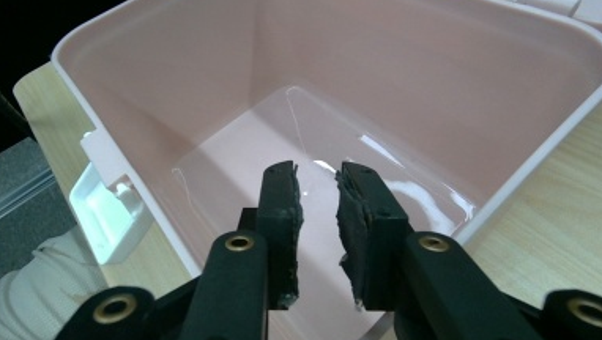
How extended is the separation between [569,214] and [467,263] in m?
0.201

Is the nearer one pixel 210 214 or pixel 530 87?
pixel 530 87

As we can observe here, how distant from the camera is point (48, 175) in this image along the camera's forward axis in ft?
4.041

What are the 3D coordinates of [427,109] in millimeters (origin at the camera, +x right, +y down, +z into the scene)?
(77, -37, 212)

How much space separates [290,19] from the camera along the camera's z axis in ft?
0.854

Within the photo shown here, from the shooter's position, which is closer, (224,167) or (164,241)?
(164,241)

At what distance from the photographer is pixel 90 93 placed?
0.644 feet

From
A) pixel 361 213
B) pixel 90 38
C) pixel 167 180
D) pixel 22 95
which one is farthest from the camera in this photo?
pixel 22 95

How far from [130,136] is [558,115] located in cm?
24.2

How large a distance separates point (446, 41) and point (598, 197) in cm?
14.5

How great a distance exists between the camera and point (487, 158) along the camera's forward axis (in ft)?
0.651

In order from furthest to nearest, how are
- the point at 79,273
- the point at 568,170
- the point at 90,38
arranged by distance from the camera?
the point at 79,273
the point at 568,170
the point at 90,38

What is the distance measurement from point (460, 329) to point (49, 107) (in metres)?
0.453

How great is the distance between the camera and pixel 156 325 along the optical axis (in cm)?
6.0

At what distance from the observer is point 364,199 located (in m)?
0.081

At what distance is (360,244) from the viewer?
3.14 inches

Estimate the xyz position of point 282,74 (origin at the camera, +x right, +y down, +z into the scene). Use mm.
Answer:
(-16, -85, 304)

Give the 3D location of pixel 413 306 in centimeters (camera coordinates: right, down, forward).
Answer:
(2.2, 2.7, 6.8)

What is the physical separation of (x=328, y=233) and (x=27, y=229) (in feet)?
4.255

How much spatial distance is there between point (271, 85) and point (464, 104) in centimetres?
16.9

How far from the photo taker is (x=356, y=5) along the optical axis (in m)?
0.205

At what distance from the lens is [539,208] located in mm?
219

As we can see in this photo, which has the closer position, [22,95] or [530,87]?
[530,87]
